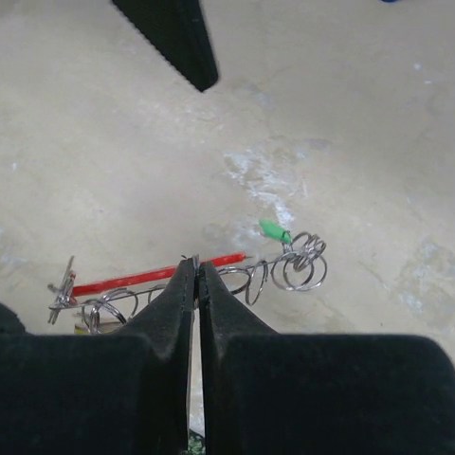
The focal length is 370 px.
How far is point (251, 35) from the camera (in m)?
0.429
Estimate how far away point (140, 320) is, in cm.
8.8
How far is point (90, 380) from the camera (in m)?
0.032
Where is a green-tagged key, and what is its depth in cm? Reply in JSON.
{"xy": [274, 231], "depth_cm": 40.2}
